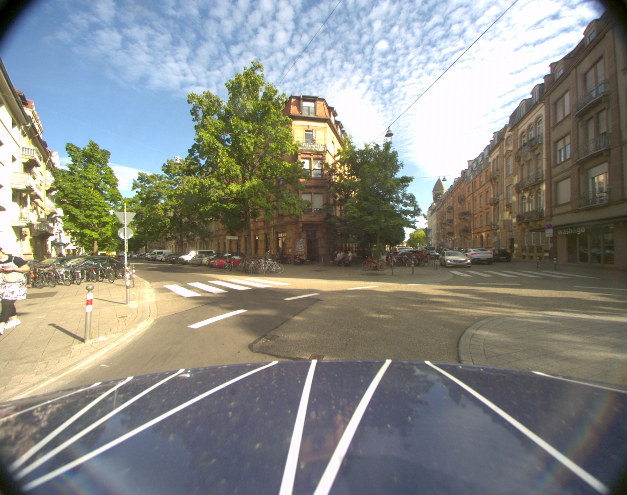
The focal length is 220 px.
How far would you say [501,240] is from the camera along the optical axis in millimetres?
29787

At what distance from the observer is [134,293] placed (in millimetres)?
9280

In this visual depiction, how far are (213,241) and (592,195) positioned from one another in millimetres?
46252

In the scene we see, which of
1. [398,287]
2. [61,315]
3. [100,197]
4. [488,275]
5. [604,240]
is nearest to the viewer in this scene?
[61,315]

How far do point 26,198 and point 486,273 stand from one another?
129 ft

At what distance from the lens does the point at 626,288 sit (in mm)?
8145

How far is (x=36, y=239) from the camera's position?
2453 cm

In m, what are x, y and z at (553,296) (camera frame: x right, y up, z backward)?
(7.75, -1.50, -7.15)

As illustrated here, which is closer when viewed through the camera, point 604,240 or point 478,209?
point 604,240

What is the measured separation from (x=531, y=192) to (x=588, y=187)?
7.52 meters

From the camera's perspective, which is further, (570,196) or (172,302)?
(570,196)

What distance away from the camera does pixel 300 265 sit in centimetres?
2143

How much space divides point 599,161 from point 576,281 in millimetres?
11691

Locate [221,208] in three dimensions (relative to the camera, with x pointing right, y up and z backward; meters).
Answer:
(-7.94, 3.53, -18.76)

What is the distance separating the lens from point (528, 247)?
23.7m

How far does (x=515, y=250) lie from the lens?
1030 inches

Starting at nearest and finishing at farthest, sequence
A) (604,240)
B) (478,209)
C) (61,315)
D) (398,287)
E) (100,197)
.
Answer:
(61,315), (398,287), (604,240), (100,197), (478,209)

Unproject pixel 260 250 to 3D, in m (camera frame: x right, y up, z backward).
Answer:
(-7.05, -0.07, -28.55)

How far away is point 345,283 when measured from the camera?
35.5 feet

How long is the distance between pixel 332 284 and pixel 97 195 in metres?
23.5

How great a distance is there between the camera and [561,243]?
1855 centimetres

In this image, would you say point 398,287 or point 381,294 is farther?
point 398,287

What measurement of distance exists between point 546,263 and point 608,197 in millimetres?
6852
